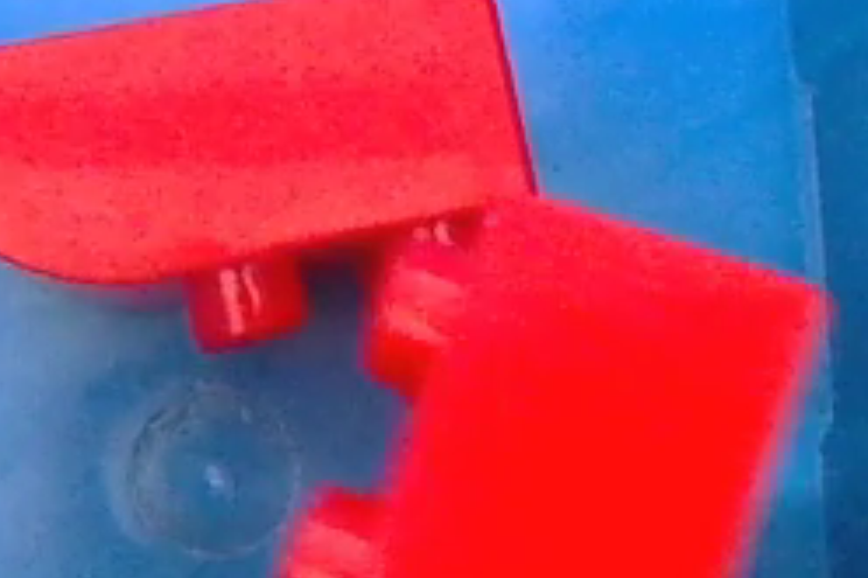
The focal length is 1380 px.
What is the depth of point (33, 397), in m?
0.130
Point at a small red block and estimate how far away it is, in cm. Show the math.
Location: (607, 369)
Endpoints: (402, 453), (735, 570)
Apparent size = √((735 − 402)² + (570 − 453)²) = 353 px
Real size ≈ 2.3 cm
Distance = focal length × real size / apparent size = 1380 × 2.3 / 353 = 9.0 cm
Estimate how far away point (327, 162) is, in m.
0.102
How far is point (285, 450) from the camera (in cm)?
13.3
